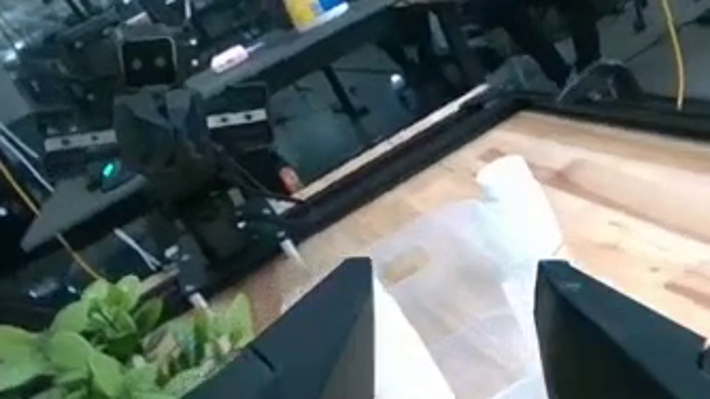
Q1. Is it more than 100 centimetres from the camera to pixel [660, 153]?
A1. no

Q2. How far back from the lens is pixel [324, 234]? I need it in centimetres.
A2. approximately 76.4 centimetres

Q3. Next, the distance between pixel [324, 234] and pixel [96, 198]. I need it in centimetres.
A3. approximately 66.9 centimetres

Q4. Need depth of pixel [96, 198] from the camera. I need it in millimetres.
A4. approximately 1272 millimetres

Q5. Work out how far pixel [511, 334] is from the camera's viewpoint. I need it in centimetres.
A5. approximately 43.4 centimetres

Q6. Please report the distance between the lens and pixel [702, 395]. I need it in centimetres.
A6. approximately 6.2 centimetres

